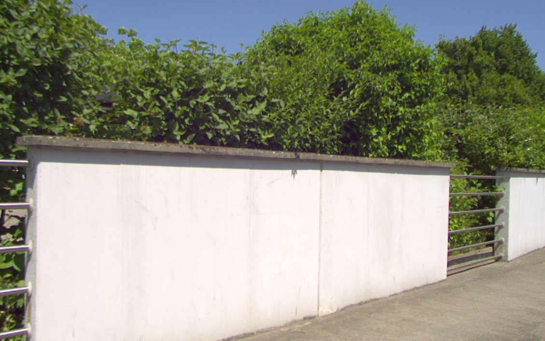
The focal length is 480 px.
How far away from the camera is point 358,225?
207 inches

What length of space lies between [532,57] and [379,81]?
36.8m

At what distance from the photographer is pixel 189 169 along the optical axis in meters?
3.73

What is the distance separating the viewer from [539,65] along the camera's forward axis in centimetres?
3988

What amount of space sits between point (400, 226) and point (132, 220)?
355 centimetres

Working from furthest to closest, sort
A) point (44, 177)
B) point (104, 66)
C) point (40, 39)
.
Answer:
point (104, 66) > point (40, 39) > point (44, 177)

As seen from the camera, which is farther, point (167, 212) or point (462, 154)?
point (462, 154)

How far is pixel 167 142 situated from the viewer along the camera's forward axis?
12.9ft

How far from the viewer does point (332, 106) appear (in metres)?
5.96

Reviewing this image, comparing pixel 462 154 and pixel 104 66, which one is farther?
pixel 462 154

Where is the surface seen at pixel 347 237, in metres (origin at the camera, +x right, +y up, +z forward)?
(0.77, -0.68, 5.11)

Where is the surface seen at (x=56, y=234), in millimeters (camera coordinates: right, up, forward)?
(-1384, -396, 2956)

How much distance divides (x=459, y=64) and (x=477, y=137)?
1057 inches

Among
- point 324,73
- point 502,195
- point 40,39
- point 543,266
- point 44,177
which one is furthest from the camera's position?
point 502,195

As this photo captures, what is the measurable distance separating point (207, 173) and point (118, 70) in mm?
1103

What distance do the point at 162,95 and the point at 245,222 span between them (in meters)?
1.24

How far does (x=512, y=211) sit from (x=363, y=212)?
4.53 metres

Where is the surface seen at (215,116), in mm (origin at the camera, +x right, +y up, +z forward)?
(-510, 462, 4201)

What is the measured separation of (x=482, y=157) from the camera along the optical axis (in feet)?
31.4

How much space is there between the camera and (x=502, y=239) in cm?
850

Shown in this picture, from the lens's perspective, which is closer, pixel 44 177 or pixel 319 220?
pixel 44 177

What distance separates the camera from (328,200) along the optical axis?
4.89 metres

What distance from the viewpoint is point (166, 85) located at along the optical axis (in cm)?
408
